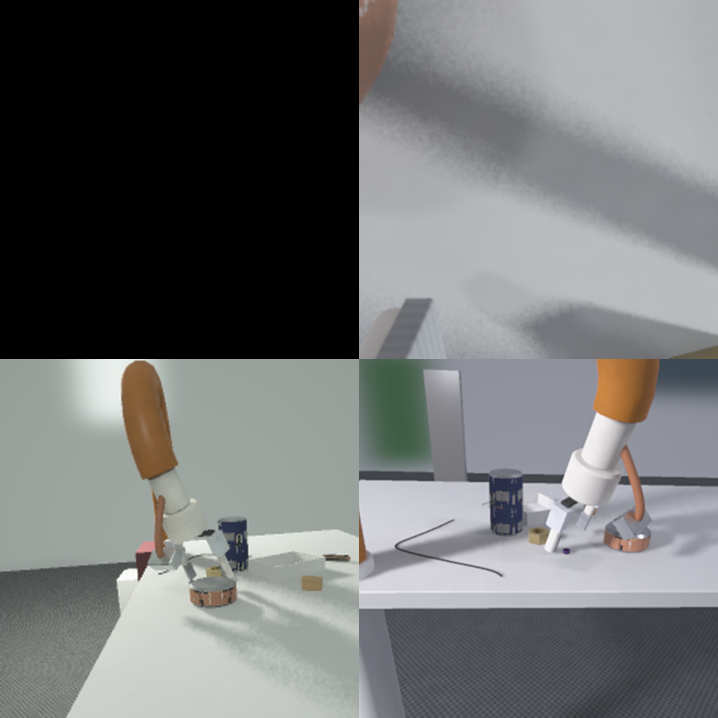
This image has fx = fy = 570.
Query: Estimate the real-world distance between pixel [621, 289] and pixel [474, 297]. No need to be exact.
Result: Approximately 39 millimeters
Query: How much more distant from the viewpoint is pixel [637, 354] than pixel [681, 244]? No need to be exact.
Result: Approximately 42 millimeters
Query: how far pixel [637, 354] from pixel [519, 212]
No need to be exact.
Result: Approximately 66 millimeters
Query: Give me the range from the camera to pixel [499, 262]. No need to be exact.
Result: Approximately 134 millimeters
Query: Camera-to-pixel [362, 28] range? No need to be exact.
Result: Approximately 69 millimeters
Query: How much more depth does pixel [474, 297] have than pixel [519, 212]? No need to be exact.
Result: Approximately 31 millimeters
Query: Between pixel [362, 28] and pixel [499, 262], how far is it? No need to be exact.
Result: Approximately 75 millimeters
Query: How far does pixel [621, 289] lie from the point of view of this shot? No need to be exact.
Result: Approximately 133 millimeters
